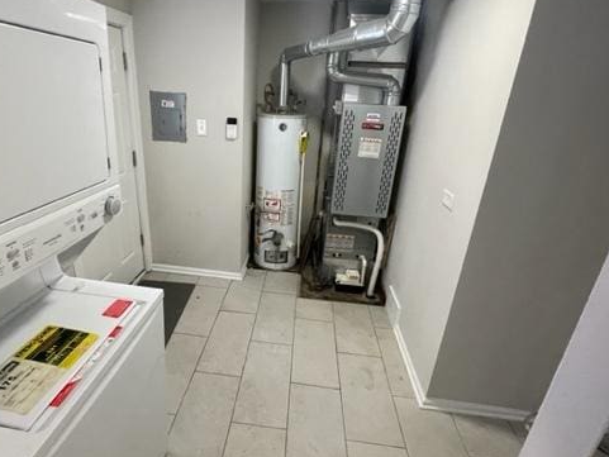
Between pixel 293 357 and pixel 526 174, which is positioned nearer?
pixel 526 174

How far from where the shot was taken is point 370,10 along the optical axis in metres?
2.31

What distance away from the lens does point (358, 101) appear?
2437 mm

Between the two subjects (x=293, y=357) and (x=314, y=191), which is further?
(x=314, y=191)

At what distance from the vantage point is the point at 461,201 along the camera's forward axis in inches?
64.3

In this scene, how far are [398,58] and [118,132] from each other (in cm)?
203

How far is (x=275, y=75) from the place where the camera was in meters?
2.90

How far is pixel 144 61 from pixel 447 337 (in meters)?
2.57

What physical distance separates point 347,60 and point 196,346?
2.28 m

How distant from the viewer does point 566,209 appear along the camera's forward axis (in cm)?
150

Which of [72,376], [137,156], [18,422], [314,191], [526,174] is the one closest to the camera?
[18,422]

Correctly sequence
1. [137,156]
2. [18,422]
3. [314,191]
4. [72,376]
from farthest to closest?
[314,191]
[137,156]
[72,376]
[18,422]

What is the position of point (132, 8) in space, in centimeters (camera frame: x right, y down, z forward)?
(-121, -155, 203)

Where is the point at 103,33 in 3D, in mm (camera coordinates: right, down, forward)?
(-614, -594, 877)

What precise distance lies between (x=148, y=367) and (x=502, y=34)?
6.08 feet

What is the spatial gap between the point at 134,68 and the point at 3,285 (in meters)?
2.07

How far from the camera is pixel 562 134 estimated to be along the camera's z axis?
1.37m

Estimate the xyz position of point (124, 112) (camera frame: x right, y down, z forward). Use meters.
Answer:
(-1.31, -0.85, 2.14)

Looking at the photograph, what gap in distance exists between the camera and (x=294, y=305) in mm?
2594

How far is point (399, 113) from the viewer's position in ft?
7.46

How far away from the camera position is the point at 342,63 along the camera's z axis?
2386 millimetres

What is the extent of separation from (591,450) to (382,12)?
8.57ft

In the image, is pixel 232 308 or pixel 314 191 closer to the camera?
pixel 232 308
